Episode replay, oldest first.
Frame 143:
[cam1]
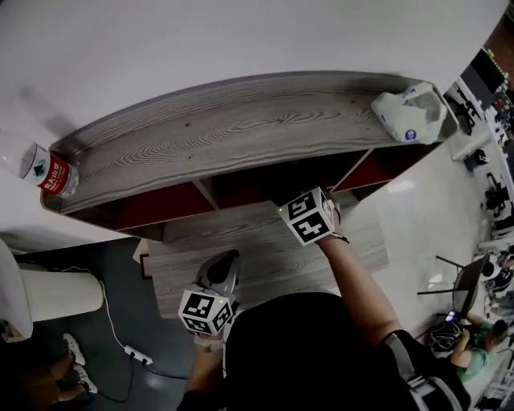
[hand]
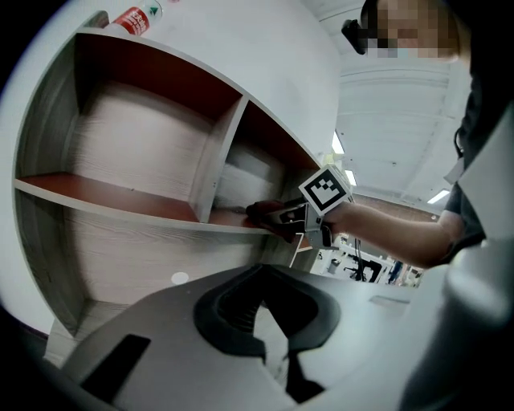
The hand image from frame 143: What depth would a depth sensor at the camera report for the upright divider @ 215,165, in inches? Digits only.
6.4
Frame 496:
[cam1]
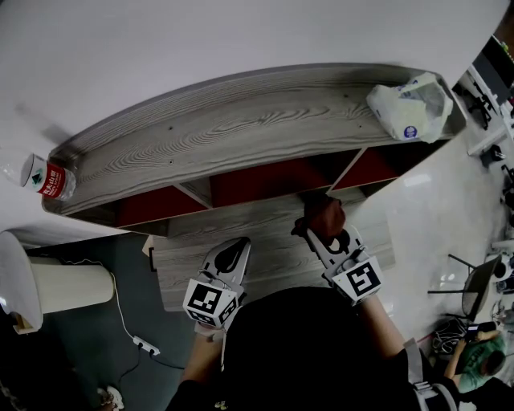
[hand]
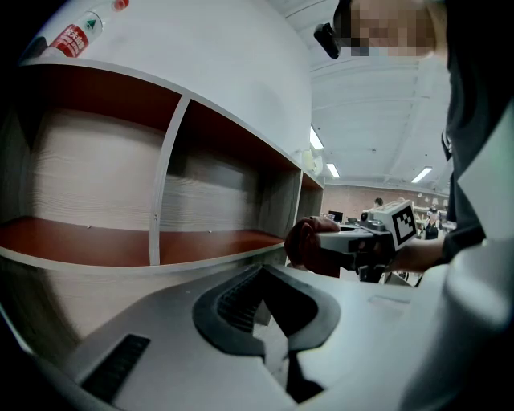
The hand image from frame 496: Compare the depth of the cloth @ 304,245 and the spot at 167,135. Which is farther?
cloth @ 304,245
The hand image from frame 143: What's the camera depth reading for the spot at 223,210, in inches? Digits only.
11.7
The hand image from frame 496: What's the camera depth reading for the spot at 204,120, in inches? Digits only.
6.2
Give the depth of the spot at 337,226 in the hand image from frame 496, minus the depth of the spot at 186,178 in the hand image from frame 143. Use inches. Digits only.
-2.0
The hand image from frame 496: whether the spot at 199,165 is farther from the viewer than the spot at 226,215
no
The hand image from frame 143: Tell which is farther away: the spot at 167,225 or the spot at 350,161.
spot at 350,161
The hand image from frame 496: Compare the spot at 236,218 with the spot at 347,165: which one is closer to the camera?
spot at 236,218
